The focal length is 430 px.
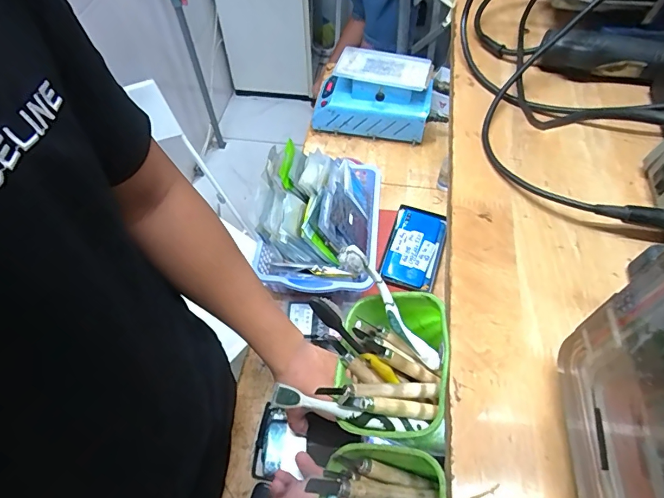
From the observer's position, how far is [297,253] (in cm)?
74.3

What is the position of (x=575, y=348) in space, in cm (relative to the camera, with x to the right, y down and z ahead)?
(13.5, 5.5, 23.9)

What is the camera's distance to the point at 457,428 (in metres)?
0.254

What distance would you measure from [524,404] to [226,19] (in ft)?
6.261

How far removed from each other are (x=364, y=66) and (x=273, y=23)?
105.7cm

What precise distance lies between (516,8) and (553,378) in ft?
1.469

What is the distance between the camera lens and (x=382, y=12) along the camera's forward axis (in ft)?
5.056

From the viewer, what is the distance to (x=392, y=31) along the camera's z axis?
1.575m

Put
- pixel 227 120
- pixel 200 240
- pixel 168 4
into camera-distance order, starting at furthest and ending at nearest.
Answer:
pixel 227 120 > pixel 168 4 > pixel 200 240

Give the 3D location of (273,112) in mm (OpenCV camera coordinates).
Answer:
(-284, -661, 2079)

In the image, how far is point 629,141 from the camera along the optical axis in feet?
1.244

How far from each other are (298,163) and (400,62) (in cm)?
33.1

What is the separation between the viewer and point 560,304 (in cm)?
29.7

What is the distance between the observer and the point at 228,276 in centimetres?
46.9

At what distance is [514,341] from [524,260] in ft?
0.217

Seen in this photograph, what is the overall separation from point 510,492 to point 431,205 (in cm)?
66.8

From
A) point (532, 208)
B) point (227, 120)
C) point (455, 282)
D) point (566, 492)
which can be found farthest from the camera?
point (227, 120)

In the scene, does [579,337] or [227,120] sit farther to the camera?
[227,120]

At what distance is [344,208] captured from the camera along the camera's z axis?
2.377 feet

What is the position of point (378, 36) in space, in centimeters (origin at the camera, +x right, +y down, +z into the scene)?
(17.7, -80.3, 162.5)

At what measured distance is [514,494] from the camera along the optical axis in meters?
0.233

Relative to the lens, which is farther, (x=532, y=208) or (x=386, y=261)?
(x=386, y=261)

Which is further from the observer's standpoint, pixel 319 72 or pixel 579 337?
pixel 319 72
